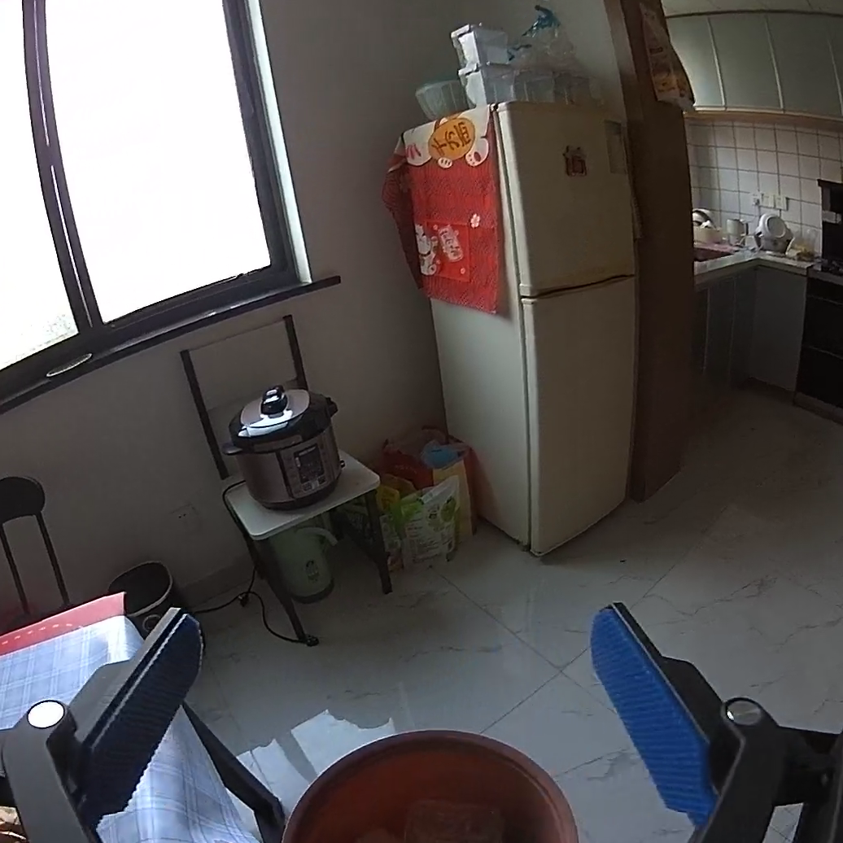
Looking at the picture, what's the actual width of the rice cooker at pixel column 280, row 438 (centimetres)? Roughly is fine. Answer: approx. 29 centimetres
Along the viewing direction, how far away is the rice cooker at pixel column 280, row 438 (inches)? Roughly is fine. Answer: approx. 47 inches
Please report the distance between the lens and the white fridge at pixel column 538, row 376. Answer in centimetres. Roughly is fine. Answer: approx. 126 centimetres
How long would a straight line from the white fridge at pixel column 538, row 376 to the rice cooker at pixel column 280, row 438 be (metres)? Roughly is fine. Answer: approx. 0.68 metres
